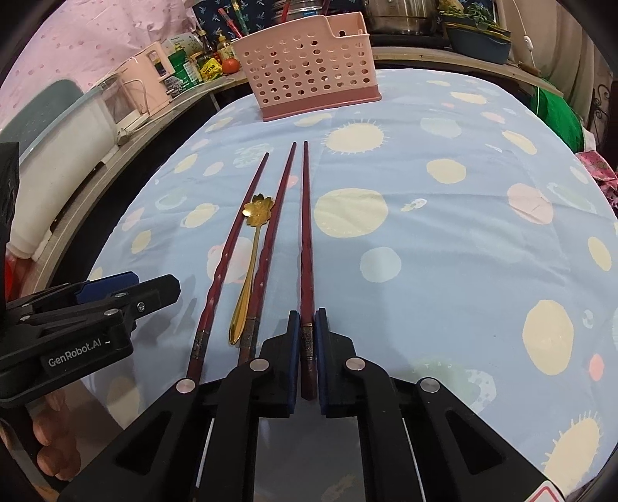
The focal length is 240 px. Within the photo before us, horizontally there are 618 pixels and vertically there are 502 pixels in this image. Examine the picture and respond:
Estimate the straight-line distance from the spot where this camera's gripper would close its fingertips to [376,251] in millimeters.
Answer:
59

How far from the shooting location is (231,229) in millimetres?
190

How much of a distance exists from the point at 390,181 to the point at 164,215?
0.246 m

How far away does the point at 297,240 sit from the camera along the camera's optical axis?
16.4 centimetres

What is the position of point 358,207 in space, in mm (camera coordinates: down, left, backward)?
(-37, -34, -167)

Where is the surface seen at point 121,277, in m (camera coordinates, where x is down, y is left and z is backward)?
(0.015, 0.151, -0.146)

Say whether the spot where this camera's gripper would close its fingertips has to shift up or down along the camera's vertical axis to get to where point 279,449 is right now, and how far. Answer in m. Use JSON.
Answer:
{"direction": "down", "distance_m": 0.059}

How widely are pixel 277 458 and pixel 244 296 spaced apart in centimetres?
10.0

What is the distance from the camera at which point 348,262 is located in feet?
0.472

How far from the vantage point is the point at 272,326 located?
0.436 ft

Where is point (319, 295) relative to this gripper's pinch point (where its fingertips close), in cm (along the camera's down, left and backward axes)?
(-1.6, -0.4, -0.7)

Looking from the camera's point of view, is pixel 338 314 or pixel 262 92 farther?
pixel 262 92

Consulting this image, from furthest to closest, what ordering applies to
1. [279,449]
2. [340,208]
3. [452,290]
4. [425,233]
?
1. [340,208]
2. [425,233]
3. [452,290]
4. [279,449]

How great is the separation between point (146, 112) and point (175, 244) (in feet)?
2.230

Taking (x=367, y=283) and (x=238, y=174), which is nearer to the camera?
(x=367, y=283)

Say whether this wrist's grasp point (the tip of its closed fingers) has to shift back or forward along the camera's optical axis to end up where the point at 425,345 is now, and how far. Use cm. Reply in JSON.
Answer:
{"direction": "back", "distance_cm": 2.5}

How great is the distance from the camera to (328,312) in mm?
130

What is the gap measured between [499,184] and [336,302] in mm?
164

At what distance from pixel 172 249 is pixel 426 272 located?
212mm

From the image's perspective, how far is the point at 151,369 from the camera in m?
0.134

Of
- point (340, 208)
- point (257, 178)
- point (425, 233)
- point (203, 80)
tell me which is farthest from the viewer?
point (203, 80)

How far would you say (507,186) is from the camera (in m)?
0.140

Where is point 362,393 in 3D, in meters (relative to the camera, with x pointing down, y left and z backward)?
(0.043, -0.017, -0.067)

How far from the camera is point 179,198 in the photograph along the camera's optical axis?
0.254 m

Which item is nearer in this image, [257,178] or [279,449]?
[279,449]

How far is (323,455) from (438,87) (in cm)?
48.3

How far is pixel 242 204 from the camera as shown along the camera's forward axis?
20.4 centimetres
